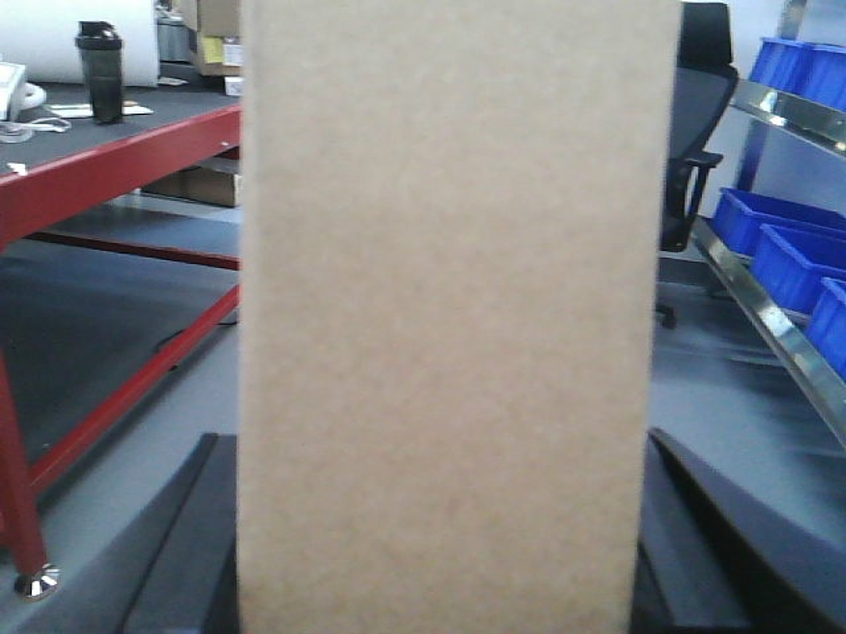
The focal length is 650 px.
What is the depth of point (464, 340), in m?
0.07
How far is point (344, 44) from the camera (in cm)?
7.0
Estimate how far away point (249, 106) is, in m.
0.07
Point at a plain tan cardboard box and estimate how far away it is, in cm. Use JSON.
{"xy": [450, 304], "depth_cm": 7.3}
